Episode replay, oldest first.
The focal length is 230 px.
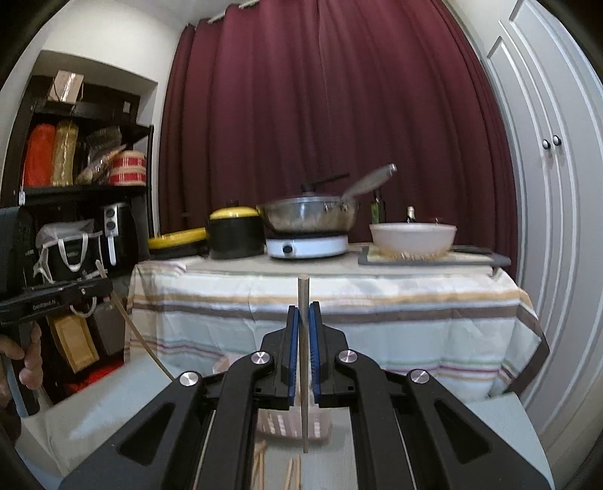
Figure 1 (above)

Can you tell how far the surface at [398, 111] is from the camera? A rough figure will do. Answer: 0.79m.
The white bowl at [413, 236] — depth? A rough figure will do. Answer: 0.46m.
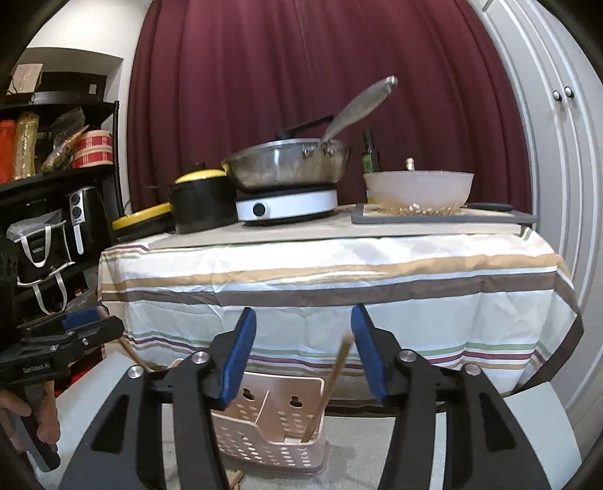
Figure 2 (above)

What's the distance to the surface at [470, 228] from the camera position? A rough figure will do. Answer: 0.32m.
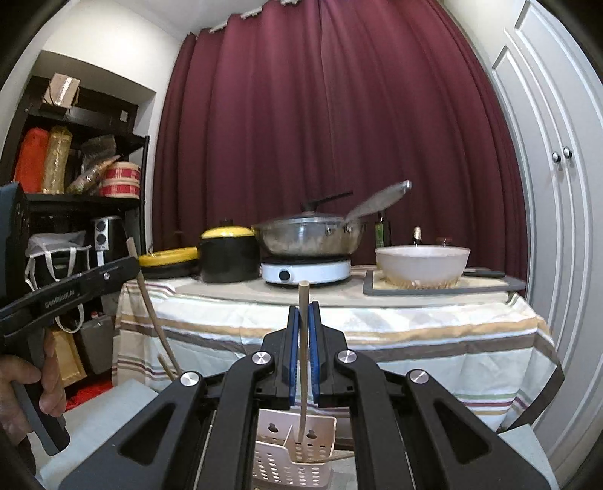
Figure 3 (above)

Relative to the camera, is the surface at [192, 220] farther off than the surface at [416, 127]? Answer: Yes.
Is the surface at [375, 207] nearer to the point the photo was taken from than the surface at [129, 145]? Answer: Yes.
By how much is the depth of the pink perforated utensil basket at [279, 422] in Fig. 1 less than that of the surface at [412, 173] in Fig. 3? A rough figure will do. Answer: 0.50m.
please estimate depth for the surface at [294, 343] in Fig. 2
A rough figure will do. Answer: 0.38m.
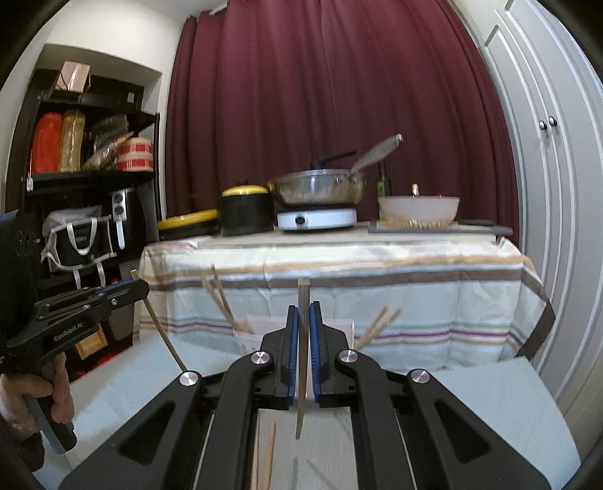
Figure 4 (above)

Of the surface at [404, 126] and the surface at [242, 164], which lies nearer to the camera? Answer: The surface at [404, 126].
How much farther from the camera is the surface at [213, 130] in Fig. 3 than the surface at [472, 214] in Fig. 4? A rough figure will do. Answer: 0.19m.
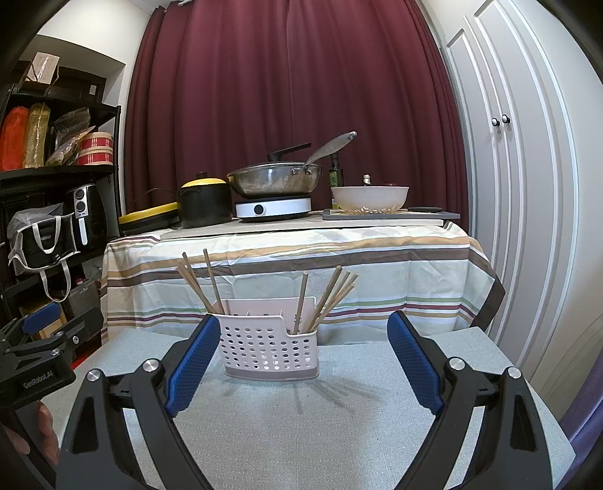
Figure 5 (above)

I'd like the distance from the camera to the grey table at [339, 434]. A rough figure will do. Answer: 0.26m.
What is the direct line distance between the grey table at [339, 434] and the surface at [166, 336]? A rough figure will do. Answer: 0.50m.
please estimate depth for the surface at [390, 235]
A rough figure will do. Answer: 0.52m.
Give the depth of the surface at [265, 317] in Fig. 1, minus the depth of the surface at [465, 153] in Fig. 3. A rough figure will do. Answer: -0.19m.
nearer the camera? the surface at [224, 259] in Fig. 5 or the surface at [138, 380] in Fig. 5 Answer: The surface at [138, 380] in Fig. 5.
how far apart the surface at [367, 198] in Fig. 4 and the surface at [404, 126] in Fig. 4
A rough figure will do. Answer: 0.38m.
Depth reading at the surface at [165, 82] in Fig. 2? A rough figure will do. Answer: 0.77m.
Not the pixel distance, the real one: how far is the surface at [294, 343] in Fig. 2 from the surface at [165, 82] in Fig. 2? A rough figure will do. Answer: 1.30m.
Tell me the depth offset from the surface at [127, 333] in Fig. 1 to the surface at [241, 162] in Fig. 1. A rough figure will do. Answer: 0.35m.
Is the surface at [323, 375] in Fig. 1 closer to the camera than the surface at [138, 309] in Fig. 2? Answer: Yes.
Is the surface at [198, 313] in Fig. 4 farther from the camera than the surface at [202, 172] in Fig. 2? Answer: Yes.
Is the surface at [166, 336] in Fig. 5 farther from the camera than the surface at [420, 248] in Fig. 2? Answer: Yes.
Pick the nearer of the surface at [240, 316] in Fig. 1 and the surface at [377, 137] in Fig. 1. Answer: The surface at [240, 316] in Fig. 1.
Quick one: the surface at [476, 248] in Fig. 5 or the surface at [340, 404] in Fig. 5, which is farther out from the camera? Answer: The surface at [476, 248] in Fig. 5.
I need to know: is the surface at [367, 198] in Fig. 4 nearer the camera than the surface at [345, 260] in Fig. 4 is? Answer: No.
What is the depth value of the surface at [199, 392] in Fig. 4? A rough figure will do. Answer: 0.06m.
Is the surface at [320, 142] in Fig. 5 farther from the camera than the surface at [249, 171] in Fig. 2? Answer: Yes.
